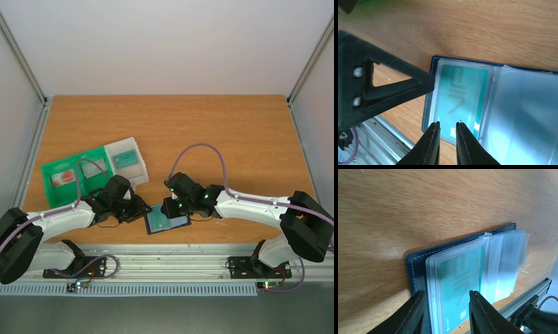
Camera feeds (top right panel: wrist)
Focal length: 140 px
The side offset from the fingertips to the teal card @ (461, 93) works out to 1.5 centimeters to the right.
The gripper's remaining advance to be level with the teal card @ (461, 93) is 5.7 centimeters.
